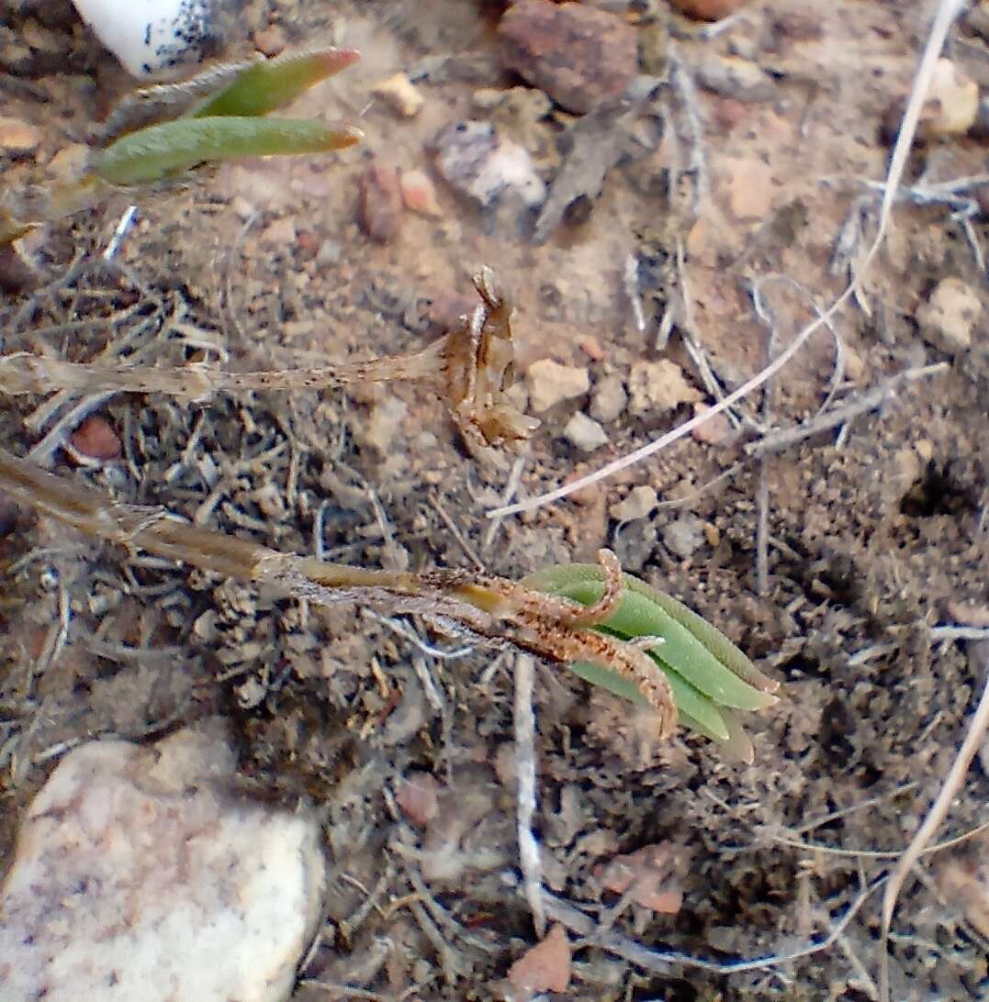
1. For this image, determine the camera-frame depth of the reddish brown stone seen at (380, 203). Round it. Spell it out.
Fourteen centimetres
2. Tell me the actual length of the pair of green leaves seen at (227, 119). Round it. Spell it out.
Two centimetres
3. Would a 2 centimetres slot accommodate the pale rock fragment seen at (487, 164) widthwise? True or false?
True
